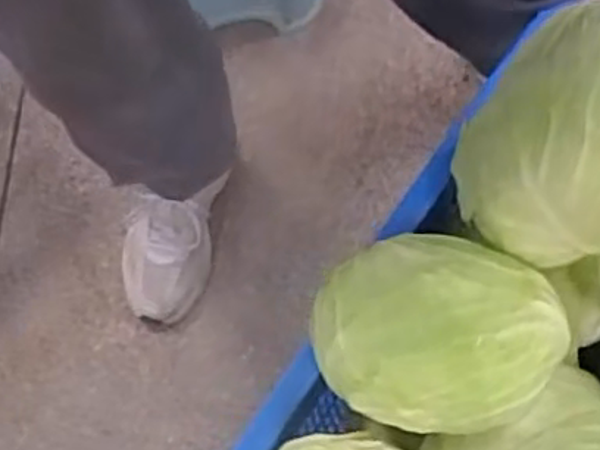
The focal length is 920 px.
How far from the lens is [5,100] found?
1.199m

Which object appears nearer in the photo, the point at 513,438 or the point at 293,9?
the point at 513,438

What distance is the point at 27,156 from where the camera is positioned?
117.8 cm

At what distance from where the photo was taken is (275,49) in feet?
4.080

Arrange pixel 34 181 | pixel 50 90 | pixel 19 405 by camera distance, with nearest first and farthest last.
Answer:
pixel 50 90, pixel 19 405, pixel 34 181

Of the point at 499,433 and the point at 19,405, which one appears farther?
the point at 19,405

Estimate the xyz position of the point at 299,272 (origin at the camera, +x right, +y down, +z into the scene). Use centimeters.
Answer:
(-0.1, 5.9, 112.6)

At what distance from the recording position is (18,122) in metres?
1.194

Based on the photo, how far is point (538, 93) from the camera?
656 mm

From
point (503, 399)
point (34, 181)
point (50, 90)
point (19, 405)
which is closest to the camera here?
point (503, 399)

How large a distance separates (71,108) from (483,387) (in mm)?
374

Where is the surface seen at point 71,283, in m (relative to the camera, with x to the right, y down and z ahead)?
(-0.278, 0.071, 1.117)

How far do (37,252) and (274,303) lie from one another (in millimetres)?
299

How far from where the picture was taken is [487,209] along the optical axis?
671 mm

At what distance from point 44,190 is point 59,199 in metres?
0.024

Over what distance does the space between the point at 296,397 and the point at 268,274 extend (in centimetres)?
42.7

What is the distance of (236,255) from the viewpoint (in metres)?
1.140

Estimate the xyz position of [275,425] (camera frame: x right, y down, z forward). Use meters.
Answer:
(-0.019, 0.153, 0.700)

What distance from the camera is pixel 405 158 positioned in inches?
46.05

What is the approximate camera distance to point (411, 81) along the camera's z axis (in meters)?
1.206

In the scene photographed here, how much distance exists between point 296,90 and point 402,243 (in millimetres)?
588

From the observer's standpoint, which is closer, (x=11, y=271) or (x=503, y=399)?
(x=503, y=399)

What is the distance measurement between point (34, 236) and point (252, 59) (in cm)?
36.8
